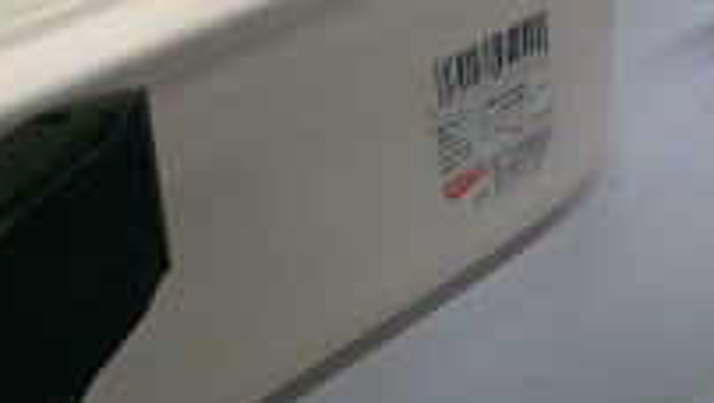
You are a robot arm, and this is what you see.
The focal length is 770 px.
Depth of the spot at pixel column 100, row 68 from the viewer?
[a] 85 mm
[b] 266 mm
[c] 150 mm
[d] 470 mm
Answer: [a]
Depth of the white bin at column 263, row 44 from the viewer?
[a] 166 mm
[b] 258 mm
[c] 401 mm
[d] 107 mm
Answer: [d]
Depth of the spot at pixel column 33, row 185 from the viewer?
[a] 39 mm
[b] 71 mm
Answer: [b]
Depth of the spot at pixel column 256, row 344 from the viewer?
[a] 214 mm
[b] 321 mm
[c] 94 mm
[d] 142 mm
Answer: [d]
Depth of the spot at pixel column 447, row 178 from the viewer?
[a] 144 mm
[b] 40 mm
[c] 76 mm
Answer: [a]
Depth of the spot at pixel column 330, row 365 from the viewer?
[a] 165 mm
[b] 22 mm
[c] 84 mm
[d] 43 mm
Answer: [a]
